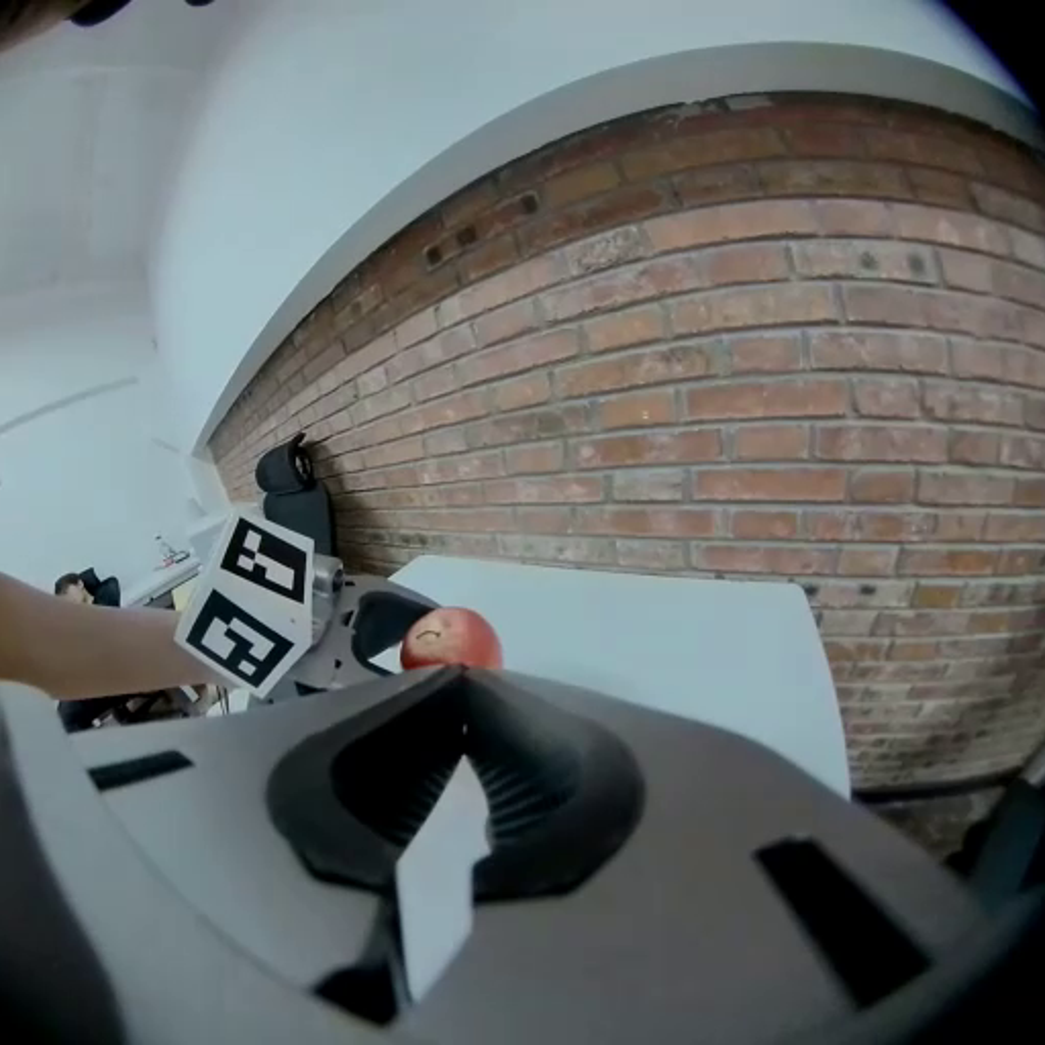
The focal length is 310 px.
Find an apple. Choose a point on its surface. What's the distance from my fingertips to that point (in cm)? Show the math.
Where the fingertips would meet: pixel (461, 666), depth ≈ 10.7 cm
Apple: pixel (448, 641), depth ≈ 21.5 cm
Forward = object depth - fingertip depth = 21.5 - 10.7 = 10.8 cm
Right of the fingertips ≈ -1.7 cm
Down from the fingertips ≈ 3.4 cm
Straight-line distance = √(forward² + right² + down²) = √(10.8² + (-1.7)² + 3.4²) = 11.4 cm
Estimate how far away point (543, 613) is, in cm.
47.8
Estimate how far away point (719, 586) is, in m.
0.401
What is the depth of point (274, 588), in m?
0.150
